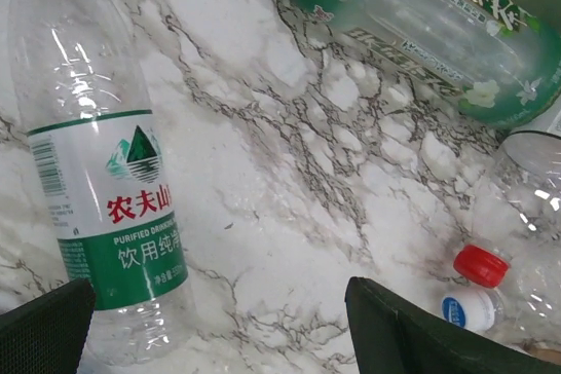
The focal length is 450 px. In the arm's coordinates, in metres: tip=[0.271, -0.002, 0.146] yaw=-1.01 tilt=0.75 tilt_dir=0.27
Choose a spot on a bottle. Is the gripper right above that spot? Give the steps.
Bottle: at (77, 76)
Spot straight below the gripper: (181, 239)
Error right in the image: about -0.051 m
Error up in the image: about 0.088 m
Image right, in the arm's axes = (cos(yaw), sin(yaw)) = (cos(-1.01), sin(-1.01)) = (0.532, -0.847)
Image up, in the arm's axes = (-sin(yaw), cos(yaw)) = (0.847, 0.532)
Move = error right * image right + error up * image up = -0.051 * (0.532, -0.847) + 0.088 * (0.847, 0.532) = (0.047, 0.090) m
Target = tip + move = (0.271, -0.002) + (0.047, 0.090) = (0.318, 0.088) m
Distance to move = sqrt(0.047^2 + 0.090^2) = 0.102 m
Lined up (within 0.02 m)? 0.102 >= 0.02, so no
